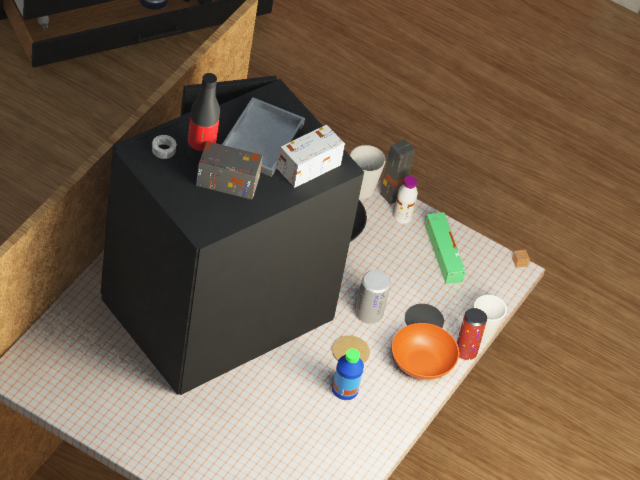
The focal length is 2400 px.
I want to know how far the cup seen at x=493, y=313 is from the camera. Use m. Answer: 5.54m
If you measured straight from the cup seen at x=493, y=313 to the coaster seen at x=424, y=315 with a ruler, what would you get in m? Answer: 0.16m
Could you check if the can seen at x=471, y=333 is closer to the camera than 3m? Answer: no
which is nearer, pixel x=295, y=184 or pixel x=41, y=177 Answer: pixel x=295, y=184
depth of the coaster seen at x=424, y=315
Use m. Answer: 5.55m
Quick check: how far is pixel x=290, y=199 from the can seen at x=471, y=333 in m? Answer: 0.61m
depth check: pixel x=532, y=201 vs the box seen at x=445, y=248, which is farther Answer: pixel x=532, y=201
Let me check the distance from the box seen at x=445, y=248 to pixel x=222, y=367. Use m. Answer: 0.65m
